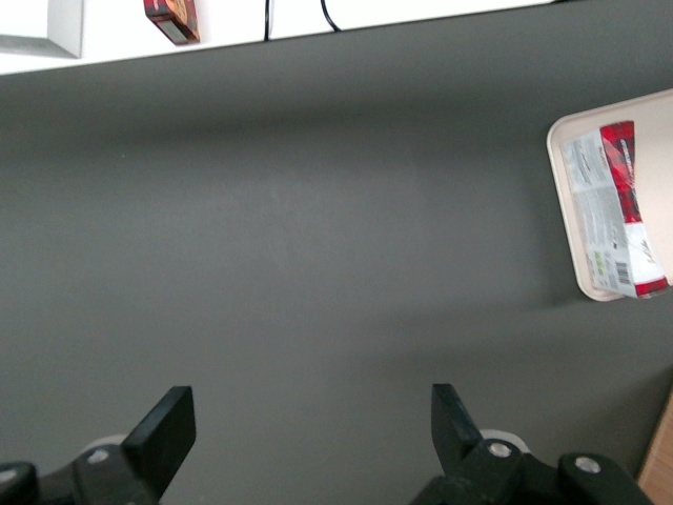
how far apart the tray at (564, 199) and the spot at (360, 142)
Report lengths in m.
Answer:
0.304
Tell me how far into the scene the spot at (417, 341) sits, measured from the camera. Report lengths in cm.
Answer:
59.9
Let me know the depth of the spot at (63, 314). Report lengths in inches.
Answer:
24.3
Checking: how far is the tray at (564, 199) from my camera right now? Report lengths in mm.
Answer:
582
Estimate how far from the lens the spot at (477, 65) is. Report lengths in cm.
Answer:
57.8
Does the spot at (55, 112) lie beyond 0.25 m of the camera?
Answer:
Yep
